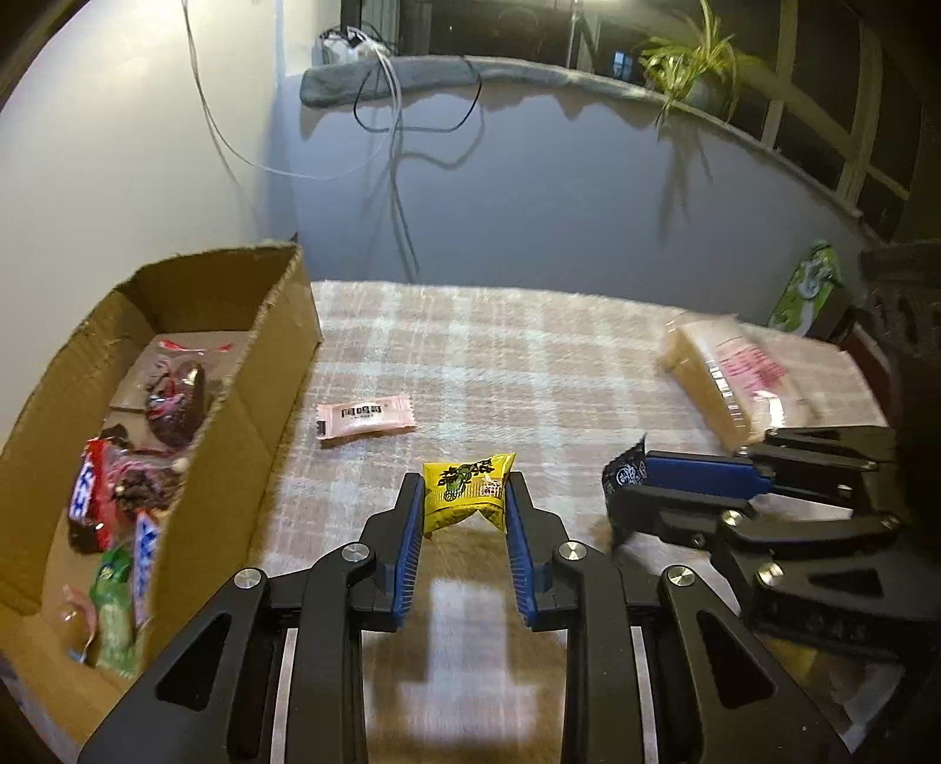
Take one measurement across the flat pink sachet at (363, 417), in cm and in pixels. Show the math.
Physical size ≈ 5.0 cm
Edge pixels: (315, 424), (413, 410)
Size in the image = √((413 − 315)² + (424 − 410)²) = 99 px
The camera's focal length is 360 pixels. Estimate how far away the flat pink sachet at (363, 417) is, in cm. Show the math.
Depth = focal length × physical size / size in the image = 360 × 5.0 / 99 = 18.2 cm
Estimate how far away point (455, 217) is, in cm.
59.1
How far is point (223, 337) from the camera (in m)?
0.211
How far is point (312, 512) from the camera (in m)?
0.144
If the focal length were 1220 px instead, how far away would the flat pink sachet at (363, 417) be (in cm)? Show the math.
Depth = focal length × physical size / size in the image = 1220 × 5.0 / 99 = 61.6 cm
